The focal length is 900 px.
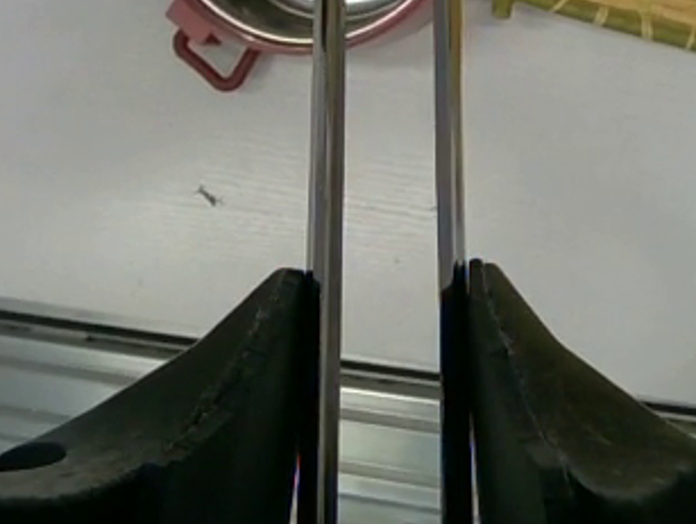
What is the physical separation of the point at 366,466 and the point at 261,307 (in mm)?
358

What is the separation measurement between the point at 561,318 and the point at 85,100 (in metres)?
0.260

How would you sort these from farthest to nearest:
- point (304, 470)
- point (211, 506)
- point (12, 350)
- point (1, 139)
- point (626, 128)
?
point (12, 350) > point (1, 139) > point (626, 128) > point (304, 470) > point (211, 506)

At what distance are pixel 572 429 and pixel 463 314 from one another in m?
0.043

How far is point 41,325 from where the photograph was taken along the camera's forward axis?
504 millimetres

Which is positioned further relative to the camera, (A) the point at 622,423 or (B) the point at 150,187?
(B) the point at 150,187

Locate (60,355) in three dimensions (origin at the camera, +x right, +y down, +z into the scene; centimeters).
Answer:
(-15.3, 4.9, 50.1)

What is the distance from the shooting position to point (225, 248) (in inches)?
18.01

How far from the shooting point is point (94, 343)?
494 millimetres

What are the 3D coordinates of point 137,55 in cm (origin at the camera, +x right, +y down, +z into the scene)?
(-10.4, -10.2, 44.4)

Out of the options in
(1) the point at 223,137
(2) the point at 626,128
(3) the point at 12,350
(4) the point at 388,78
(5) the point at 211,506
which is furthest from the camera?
(3) the point at 12,350

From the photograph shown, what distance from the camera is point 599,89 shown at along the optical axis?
1.248 feet

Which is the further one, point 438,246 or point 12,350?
point 12,350

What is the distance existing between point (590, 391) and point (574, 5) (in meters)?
0.299

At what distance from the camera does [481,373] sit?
0.336 ft

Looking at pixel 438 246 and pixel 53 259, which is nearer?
pixel 438 246

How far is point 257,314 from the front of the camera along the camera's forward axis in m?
0.120

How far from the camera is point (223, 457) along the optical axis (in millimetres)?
79

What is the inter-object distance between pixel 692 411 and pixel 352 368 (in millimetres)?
163

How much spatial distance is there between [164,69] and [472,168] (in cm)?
16.0

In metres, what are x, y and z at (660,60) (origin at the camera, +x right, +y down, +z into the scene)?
(0.134, -0.086, 0.369)

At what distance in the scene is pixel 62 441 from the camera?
3.26 inches

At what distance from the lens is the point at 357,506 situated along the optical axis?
1.556ft
